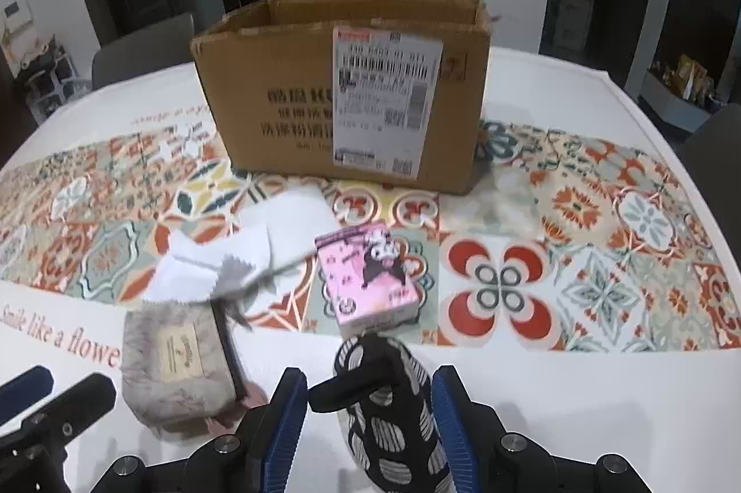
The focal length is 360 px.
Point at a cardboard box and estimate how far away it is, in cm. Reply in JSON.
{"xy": [265, 66], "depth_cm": 22.1}
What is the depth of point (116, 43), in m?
0.569
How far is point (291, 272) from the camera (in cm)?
26.0
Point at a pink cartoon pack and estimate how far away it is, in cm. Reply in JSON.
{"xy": [370, 289], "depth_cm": 21.5}
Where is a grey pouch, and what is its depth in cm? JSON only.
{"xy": [179, 370], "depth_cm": 19.6}
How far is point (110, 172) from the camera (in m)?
0.372
